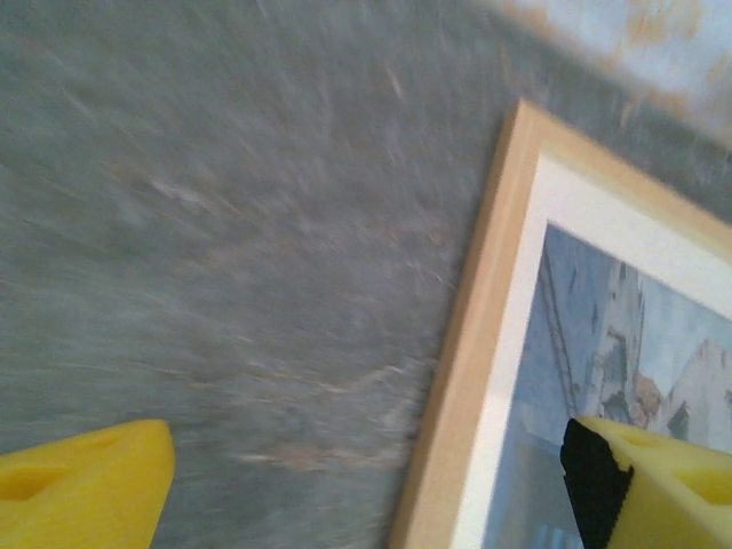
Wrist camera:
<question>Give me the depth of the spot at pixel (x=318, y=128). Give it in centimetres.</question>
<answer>23.9 centimetres</answer>
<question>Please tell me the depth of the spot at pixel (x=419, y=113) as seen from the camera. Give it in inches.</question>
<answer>10.4 inches</answer>
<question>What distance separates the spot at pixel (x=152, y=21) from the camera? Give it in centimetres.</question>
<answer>22.3 centimetres</answer>
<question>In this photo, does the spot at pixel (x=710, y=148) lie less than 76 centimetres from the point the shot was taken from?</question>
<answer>yes</answer>
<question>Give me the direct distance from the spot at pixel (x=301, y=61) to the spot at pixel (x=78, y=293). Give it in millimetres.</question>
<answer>163 millimetres</answer>
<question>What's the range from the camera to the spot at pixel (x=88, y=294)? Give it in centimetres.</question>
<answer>18.2 centimetres</answer>
